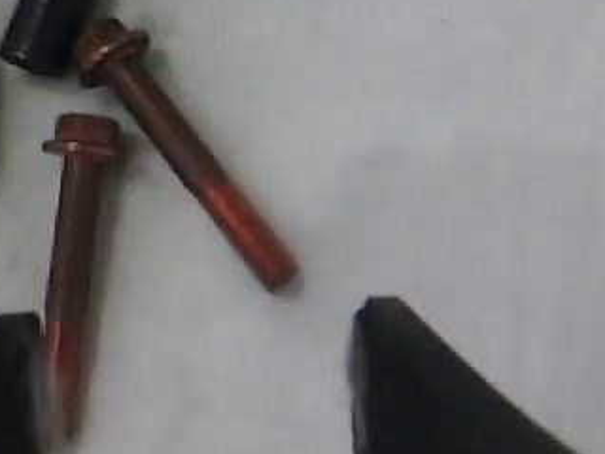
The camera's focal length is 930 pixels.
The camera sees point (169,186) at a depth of 216 mm.
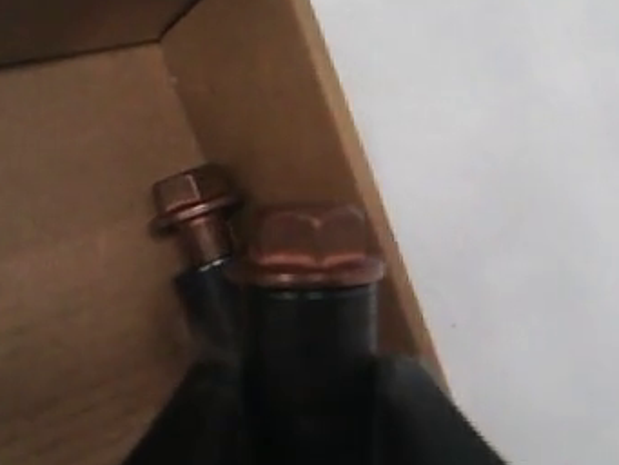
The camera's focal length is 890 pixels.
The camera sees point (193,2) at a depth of 177 mm.
